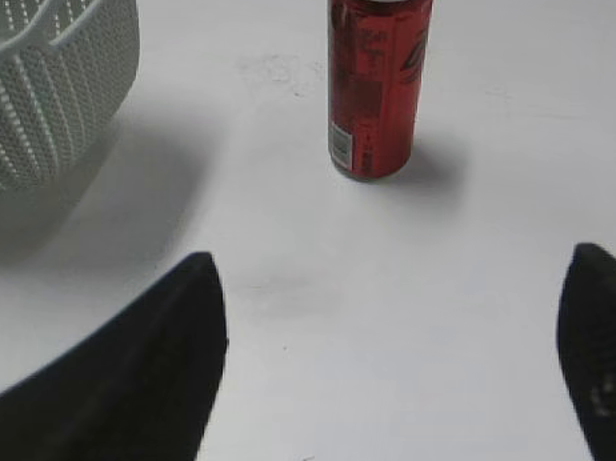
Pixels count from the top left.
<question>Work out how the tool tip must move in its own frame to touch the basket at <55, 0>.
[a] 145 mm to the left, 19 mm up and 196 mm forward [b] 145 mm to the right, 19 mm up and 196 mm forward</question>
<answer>a</answer>
